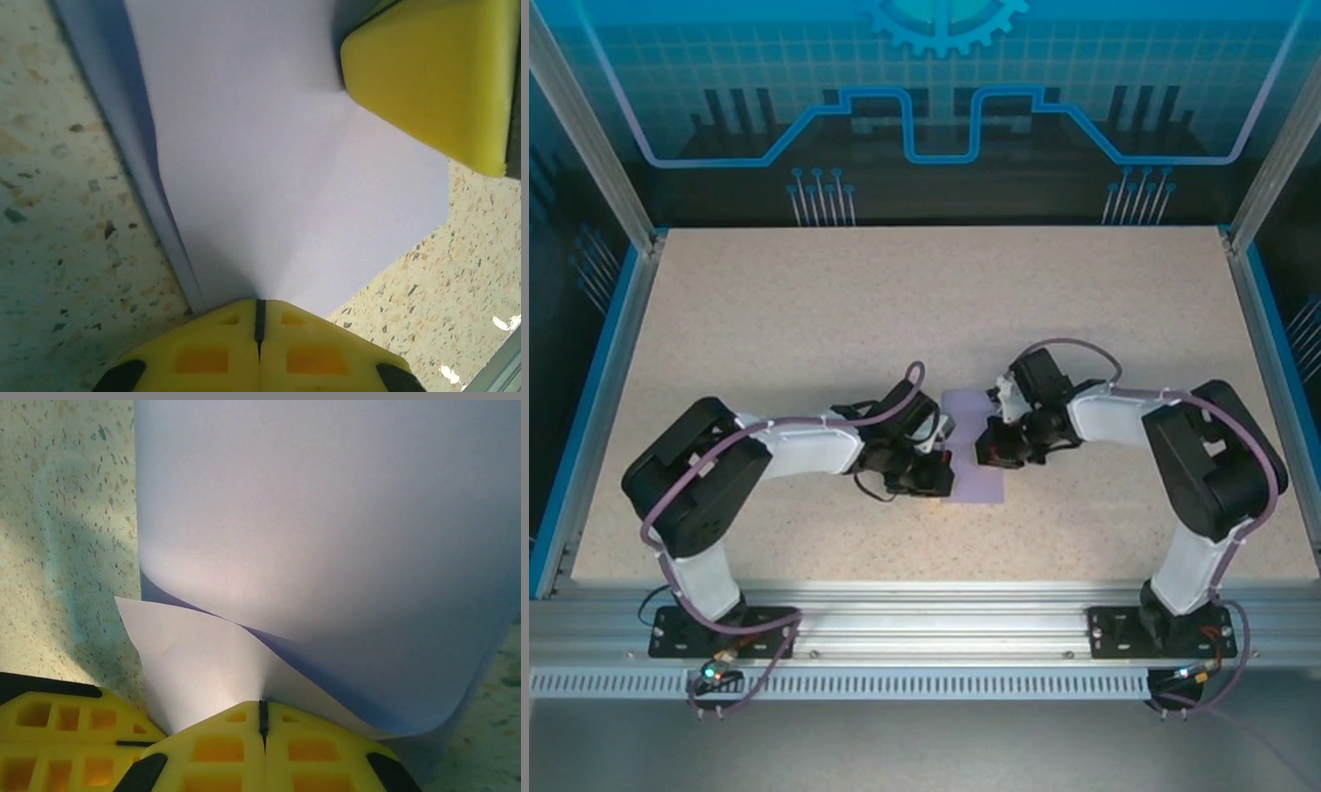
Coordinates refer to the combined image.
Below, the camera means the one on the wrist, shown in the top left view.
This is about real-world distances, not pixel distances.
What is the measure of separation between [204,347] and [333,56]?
0.225ft

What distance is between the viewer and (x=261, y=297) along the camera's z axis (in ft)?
0.309

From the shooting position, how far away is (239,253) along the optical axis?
86 mm

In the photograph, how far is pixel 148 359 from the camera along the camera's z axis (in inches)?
2.50

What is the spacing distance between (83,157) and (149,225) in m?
0.018

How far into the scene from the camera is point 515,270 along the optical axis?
19.1 centimetres

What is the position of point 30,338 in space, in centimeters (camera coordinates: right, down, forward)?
(-4.2, 2.6, 6.6)

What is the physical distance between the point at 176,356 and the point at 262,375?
1.7 cm

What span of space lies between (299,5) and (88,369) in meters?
0.087

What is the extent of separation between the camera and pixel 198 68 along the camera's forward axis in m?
0.068

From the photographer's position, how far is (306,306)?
105 millimetres

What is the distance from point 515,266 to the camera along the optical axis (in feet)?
0.620

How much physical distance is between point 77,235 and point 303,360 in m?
0.048

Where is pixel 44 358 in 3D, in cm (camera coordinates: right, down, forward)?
(-4.1, 3.1, 6.8)

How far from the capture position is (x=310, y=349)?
7.0cm

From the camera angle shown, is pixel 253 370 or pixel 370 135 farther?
pixel 370 135

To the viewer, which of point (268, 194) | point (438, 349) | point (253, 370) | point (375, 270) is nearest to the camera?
point (253, 370)

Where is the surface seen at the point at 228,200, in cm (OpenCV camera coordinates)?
(-0.7, 0.1, 8.0)

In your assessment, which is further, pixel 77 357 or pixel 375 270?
pixel 375 270

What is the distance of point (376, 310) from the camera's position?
127mm

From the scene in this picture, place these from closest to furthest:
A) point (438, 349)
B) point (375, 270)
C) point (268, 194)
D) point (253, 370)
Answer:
point (253, 370) → point (268, 194) → point (375, 270) → point (438, 349)

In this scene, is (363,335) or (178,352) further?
(363,335)

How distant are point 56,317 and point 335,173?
0.230 feet
